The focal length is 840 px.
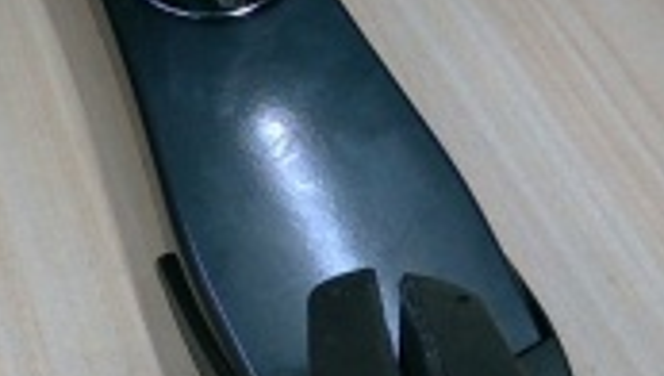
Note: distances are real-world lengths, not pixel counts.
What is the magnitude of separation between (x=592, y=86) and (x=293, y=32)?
0.202 feet

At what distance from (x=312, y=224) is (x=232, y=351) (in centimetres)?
2.5

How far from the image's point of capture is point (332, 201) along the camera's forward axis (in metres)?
0.129

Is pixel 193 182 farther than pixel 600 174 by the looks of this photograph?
No

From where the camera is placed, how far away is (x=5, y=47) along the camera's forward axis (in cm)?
15.8

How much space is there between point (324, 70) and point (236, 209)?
0.031m

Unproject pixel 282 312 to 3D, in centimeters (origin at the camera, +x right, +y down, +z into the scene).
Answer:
(-0.7, 1.8, 11.8)

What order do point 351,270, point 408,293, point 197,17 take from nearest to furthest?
point 408,293, point 351,270, point 197,17

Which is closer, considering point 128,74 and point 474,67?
point 128,74

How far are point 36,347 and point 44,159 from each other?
0.116 feet

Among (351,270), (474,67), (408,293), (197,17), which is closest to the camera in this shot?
(408,293)

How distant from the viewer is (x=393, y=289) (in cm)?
10.8

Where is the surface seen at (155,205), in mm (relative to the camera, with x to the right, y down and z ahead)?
(-29, 3, 137)

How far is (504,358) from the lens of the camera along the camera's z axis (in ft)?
0.267

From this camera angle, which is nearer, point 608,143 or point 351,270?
point 351,270

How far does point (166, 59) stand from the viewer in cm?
14.2

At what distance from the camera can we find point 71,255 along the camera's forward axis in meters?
0.136

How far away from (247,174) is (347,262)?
0.021 m

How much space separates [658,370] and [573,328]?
1.5 centimetres

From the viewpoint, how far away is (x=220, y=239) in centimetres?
12.4

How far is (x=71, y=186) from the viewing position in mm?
143

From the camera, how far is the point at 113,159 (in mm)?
147

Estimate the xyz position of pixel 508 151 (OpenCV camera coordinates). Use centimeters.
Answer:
(3.2, -0.6, 15.7)
